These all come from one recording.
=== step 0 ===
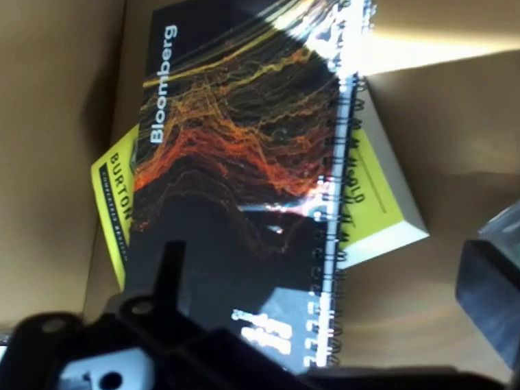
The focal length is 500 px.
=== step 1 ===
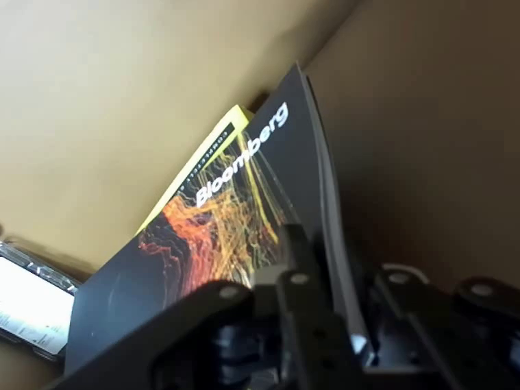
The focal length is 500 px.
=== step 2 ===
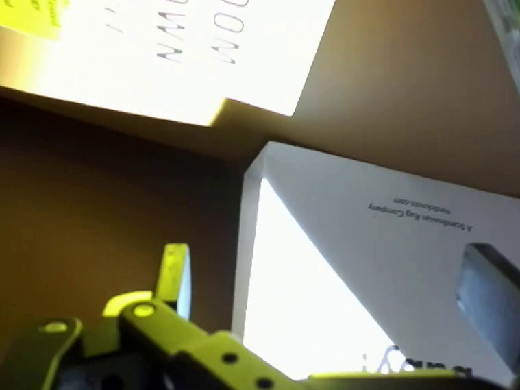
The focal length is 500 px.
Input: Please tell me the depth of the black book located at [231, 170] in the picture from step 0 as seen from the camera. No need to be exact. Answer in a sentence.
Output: I'd estimate 28 centimetres.
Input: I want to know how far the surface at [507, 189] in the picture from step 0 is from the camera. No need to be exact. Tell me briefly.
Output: Close to 24 centimetres.
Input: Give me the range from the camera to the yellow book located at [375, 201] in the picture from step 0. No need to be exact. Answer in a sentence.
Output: I'd estimate 23 centimetres.
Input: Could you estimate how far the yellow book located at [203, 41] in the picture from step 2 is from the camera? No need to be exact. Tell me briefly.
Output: Looks like 23 centimetres.
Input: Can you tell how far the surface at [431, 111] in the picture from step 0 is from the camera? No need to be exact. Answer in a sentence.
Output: The surface at [431, 111] in the picture from step 0 sits about 27 centimetres away.
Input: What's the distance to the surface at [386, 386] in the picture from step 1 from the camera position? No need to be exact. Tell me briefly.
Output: Estimated at 9 centimetres.
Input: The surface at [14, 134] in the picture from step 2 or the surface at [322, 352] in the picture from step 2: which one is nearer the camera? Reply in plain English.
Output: The surface at [322, 352] in the picture from step 2, by the look of it.
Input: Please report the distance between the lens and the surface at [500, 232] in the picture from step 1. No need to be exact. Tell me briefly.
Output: Close to 21 centimetres.
